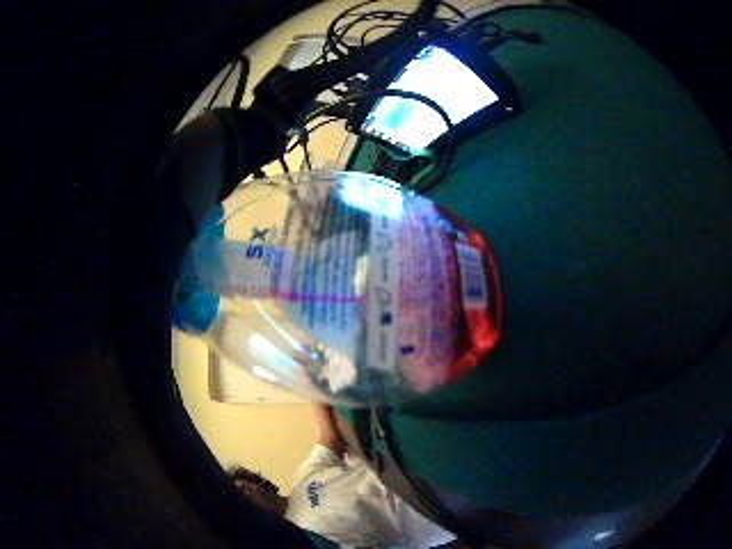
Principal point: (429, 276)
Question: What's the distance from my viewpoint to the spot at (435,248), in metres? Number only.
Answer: 0.064

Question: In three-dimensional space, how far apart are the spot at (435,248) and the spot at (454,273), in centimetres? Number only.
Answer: 1.1

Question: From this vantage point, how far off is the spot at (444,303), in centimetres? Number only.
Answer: 6.1

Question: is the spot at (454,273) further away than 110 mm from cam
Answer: no

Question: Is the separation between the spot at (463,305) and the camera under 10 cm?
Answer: yes

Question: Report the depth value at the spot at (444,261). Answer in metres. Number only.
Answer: 0.064

